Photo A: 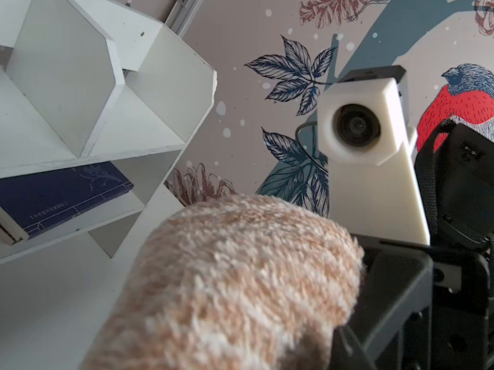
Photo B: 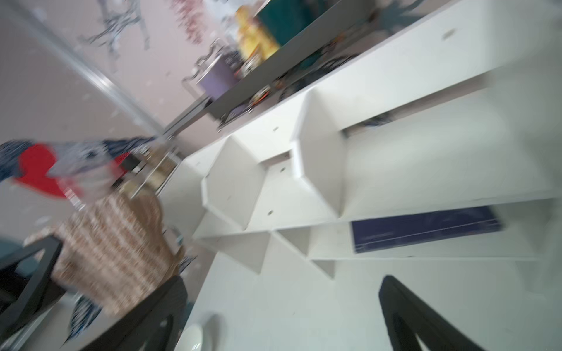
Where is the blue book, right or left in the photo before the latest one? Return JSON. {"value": "left"}
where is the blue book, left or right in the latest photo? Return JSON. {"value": "right"}
